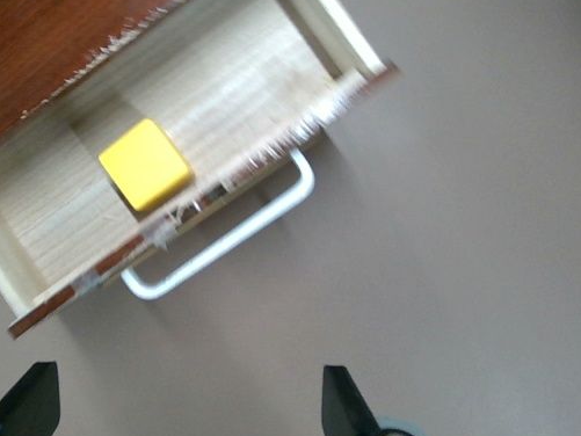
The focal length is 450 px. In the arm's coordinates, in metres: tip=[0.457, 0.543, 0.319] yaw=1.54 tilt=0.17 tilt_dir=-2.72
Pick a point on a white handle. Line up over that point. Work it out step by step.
White handle: at (145, 291)
Where the gripper would land: (235, 278)
Error right in the image ≈ -0.060 m
Error up in the image ≈ 0.008 m (as if seen from straight overhead; perspective puts the point's pixel below the landing spot)
Image right, in the arm's axes = (cos(yaw), sin(yaw)) = (cos(1.54), sin(1.54)) = (0.031, 1.000)
Image up, in the arm's axes = (-sin(yaw), cos(yaw)) = (-1.000, 0.031)
Move = error right · image right + error up · image up = -0.060 · (0.031, 1.000) + 0.008 · (-1.000, 0.031) = (-0.010, -0.060) m
Goal = tip + move = (0.457, 0.543) + (-0.010, -0.060) = (0.447, 0.483) m
Distance to move = √((-0.010)² + (-0.060)²) = 0.061 m
Already lined up (within 0.02 m)? 0.061 ≥ 0.02, so no
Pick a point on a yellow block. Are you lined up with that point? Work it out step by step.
Yellow block: at (145, 165)
Where the gripper would land: (235, 278)
Error right in the image ≈ -0.055 m
Error up in the image ≈ 0.101 m
Image right, in the arm's axes = (cos(yaw), sin(yaw)) = (cos(1.54), sin(1.54)) = (0.031, 1.000)
Image up, in the arm's axes = (-sin(yaw), cos(yaw)) = (-1.000, 0.031)
Move = error right · image right + error up · image up = -0.055 · (0.031, 1.000) + 0.101 · (-1.000, 0.031) = (-0.103, -0.052) m
Goal = tip + move = (0.457, 0.543) + (-0.103, -0.052) = (0.354, 0.491) m
Distance to move = √((-0.103)² + (-0.052)²) = 0.115 m
Lined up (within 0.02 m)? 0.115 ≥ 0.02, so no
